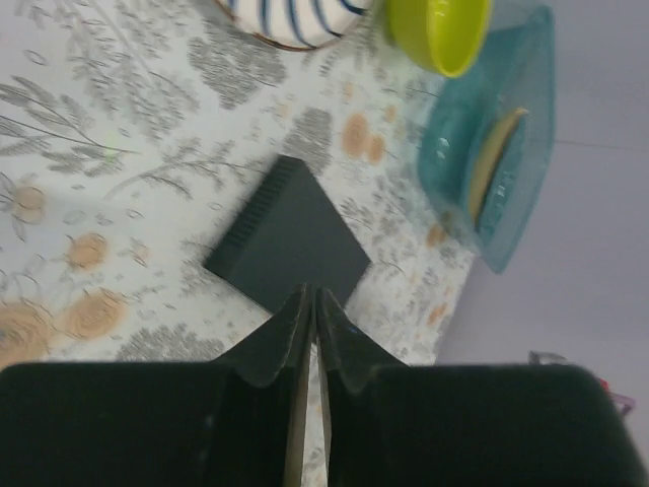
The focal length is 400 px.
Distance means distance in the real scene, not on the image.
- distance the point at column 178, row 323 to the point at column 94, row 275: 7 cm
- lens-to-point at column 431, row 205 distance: 54 cm
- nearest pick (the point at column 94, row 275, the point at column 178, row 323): the point at column 94, row 275
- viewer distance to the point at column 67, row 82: 18 cm
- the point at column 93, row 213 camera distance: 21 cm
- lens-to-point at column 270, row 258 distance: 28 cm
